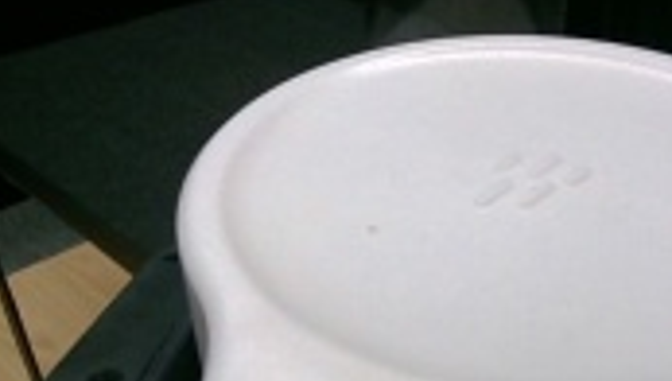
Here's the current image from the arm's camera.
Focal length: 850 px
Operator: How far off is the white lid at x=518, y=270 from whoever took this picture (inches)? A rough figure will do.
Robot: about 3 inches
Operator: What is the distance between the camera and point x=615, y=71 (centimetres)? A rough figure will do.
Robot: about 9 centimetres
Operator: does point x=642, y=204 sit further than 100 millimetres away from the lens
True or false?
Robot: false
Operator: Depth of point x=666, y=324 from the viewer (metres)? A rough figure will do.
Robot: about 0.06 metres
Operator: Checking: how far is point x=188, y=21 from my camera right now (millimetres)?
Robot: about 418 millimetres
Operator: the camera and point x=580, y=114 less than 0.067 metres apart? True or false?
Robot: false
